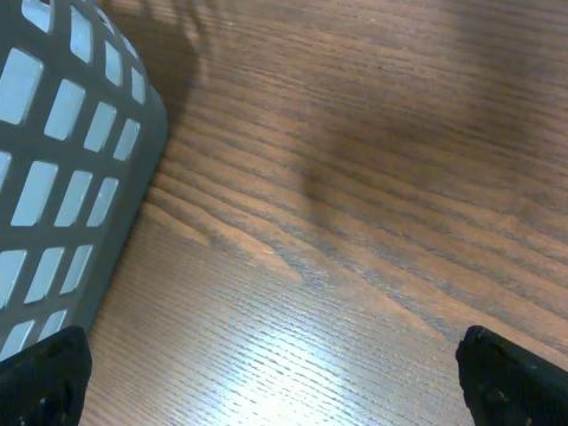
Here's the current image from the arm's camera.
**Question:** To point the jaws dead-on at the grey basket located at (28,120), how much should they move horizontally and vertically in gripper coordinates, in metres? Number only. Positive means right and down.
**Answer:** (-0.077, -0.045)

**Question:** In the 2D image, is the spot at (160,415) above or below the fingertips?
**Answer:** below

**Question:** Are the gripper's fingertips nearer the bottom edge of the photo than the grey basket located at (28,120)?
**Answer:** yes

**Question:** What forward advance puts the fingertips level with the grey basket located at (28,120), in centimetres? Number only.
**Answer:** 5.3

